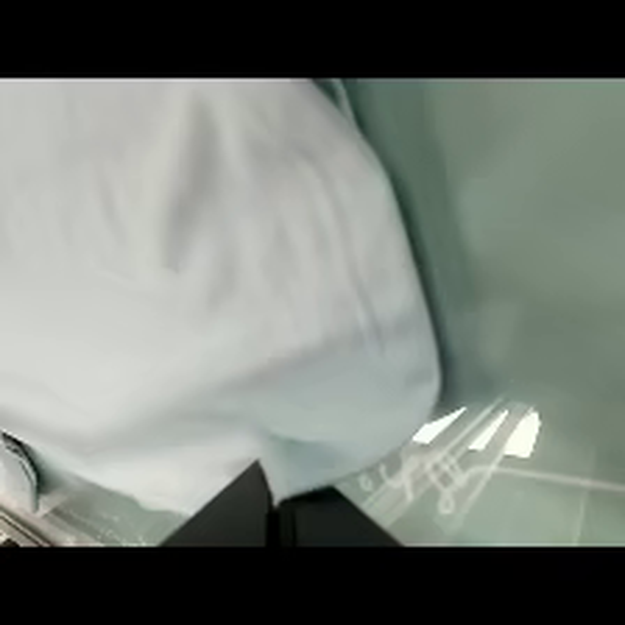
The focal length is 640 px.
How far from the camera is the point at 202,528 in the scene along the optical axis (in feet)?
0.453

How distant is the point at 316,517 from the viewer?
0.477ft
